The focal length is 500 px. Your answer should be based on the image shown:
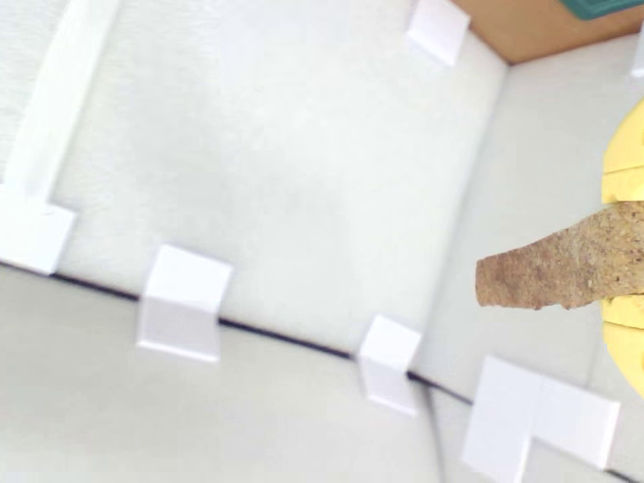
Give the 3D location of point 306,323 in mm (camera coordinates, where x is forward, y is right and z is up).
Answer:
(550, -17, -91)

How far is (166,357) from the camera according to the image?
41.0 centimetres

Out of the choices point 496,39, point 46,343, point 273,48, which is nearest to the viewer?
point 46,343

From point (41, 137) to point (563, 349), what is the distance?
20.13 inches

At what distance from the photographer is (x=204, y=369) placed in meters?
0.420

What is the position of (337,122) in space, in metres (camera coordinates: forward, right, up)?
(0.569, 0.018, 0.136)

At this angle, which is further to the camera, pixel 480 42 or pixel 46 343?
pixel 480 42

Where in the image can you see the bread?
[604, 257]

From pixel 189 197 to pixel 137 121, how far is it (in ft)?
0.261

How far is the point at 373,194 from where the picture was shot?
60.1 centimetres

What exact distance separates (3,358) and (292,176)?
1.009 feet

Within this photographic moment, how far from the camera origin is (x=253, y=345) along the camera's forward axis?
0.460 m

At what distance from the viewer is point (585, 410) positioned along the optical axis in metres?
0.449

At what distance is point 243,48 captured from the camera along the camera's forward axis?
50.5cm

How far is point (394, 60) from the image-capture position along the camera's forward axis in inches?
23.71

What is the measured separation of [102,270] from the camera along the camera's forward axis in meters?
0.442

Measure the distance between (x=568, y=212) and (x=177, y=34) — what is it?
43.9 cm

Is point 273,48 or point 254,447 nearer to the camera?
point 254,447
